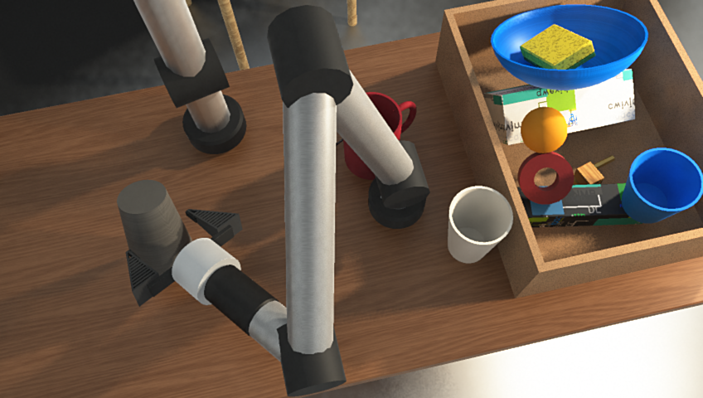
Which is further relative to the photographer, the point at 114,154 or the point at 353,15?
the point at 353,15

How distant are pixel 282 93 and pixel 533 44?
18.84 inches

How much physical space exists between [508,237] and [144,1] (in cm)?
52.0

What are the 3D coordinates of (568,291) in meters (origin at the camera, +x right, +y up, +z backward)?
(0.293, -0.125, -0.799)

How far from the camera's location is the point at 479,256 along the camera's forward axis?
0.782m

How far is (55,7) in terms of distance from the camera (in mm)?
1902

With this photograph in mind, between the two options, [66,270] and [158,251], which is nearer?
[158,251]

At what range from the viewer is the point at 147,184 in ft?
2.387

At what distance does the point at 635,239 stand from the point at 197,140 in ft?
2.097

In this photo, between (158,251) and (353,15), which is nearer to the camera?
(158,251)

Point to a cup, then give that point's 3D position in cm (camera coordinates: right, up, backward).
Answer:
(477,223), at (17.5, -3.4, -81.7)

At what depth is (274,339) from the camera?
61.7 centimetres

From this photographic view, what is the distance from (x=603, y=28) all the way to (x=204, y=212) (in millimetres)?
613

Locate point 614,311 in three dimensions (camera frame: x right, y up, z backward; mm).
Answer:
(350, -150, -786)

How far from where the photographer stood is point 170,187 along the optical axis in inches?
34.44

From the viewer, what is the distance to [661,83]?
859 millimetres

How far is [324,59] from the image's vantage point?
0.477 metres

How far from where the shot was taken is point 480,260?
2.686 feet
